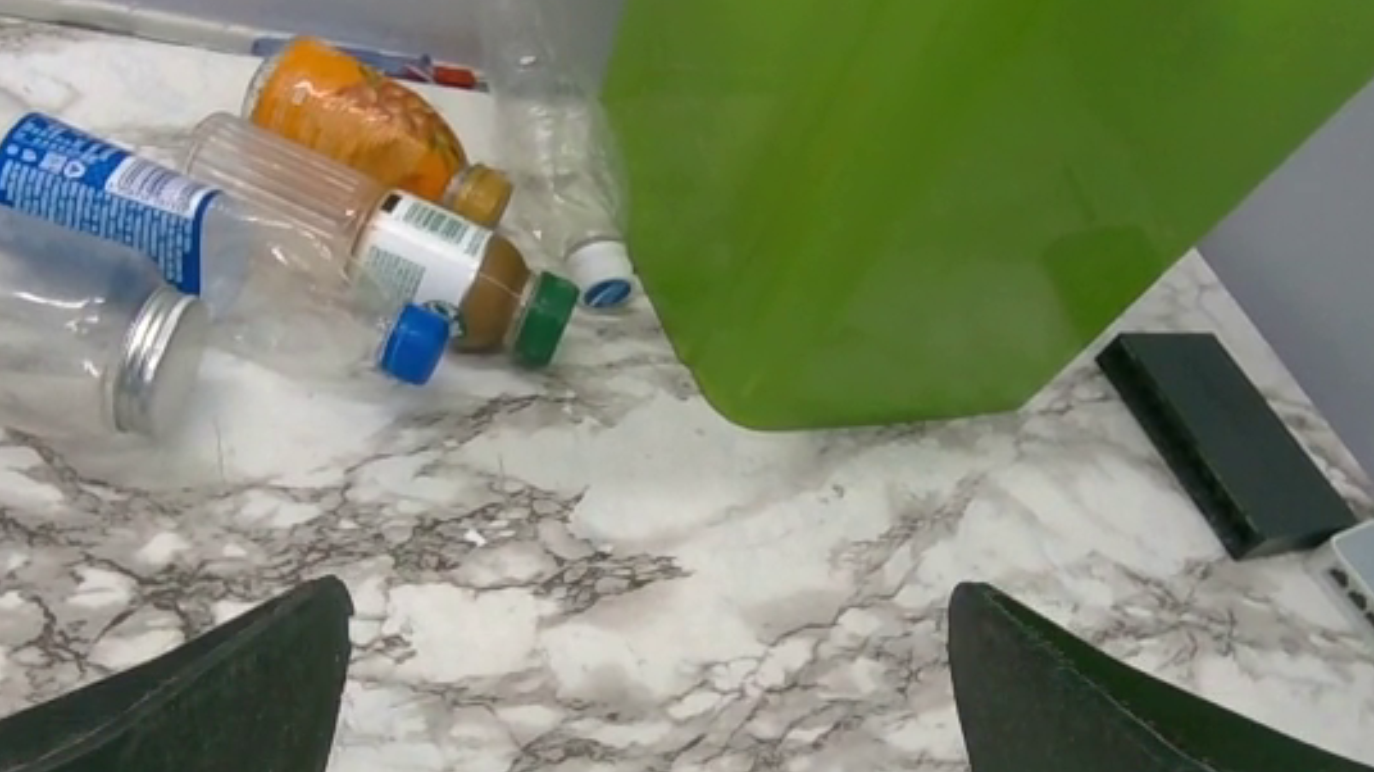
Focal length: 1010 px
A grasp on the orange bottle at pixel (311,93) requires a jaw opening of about 4.3 centimetres.
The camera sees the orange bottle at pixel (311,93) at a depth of 43.9 centimetres.
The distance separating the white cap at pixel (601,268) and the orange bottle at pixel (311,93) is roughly 14.9 centimetres.
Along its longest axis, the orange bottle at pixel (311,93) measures 11.8 centimetres.
